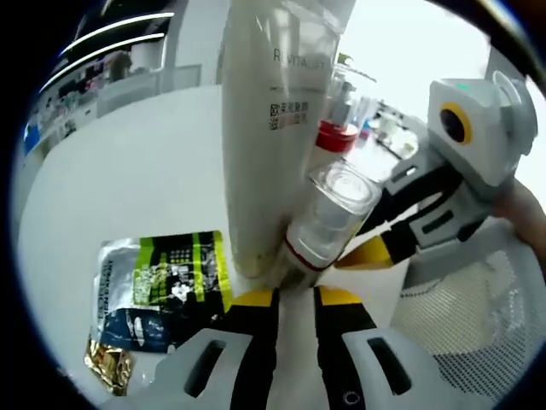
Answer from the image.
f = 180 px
- what's the gap in depth from pixel (342, 341) to pixel (333, 118)
In mm, please.
- 32 millimeters
- what's the gap in depth from pixel (332, 245) to pixel (422, 109)
In mm, please.
- 1250 millimeters
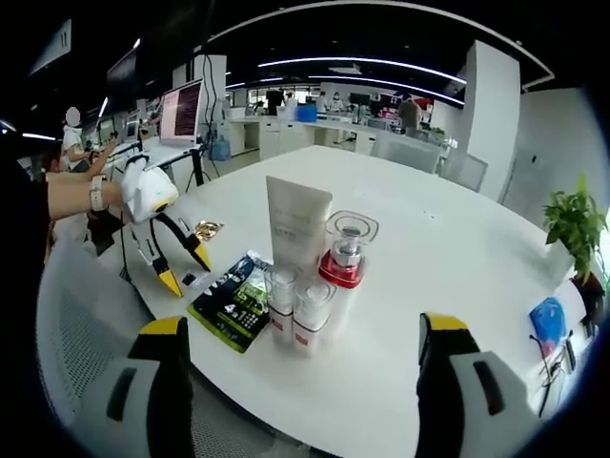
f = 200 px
- what's the gap in depth from pixel (259, 256) to pixel (211, 223)
In mm, please.
- 80 millimeters
- what's the gap in depth from pixel (275, 292) to pixel (163, 183)
In mm, please.
- 49 millimeters
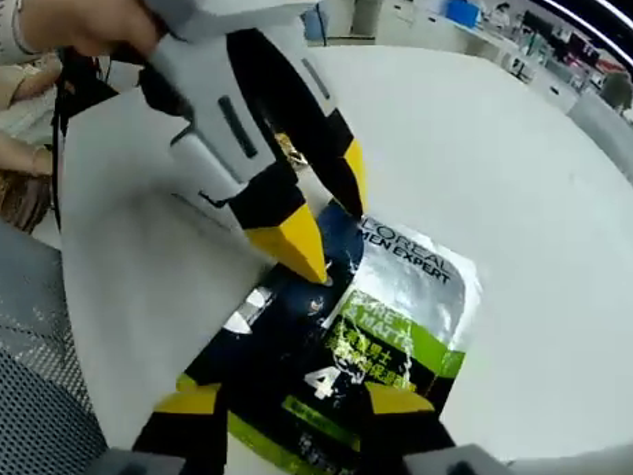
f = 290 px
- what's the gap in depth from pixel (424, 352) to pixel (449, 158)
In mm, please.
- 119 millimeters
- what's the gap in depth from pixel (206, 126) to pixel (348, 231)
In mm, please.
- 89 millimeters
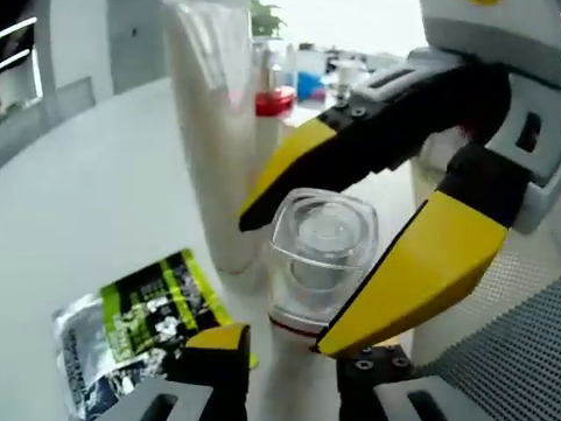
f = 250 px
- what's the gap in depth from pixel (173, 357) to pixel (147, 296)
In mm, please.
- 34 millimeters
